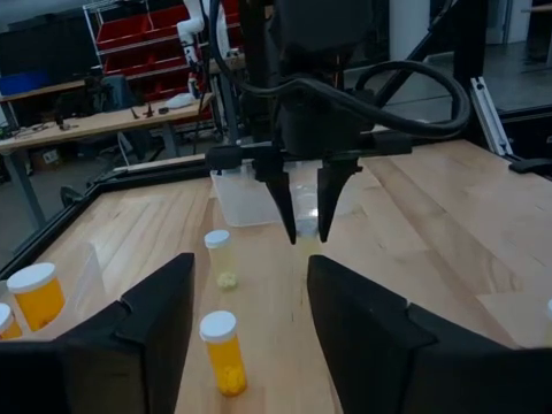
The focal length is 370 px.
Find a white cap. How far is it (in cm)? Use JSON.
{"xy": [217, 323], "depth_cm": 26.5}
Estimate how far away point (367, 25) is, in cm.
24.7
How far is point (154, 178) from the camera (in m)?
0.779
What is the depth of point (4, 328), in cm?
29.7
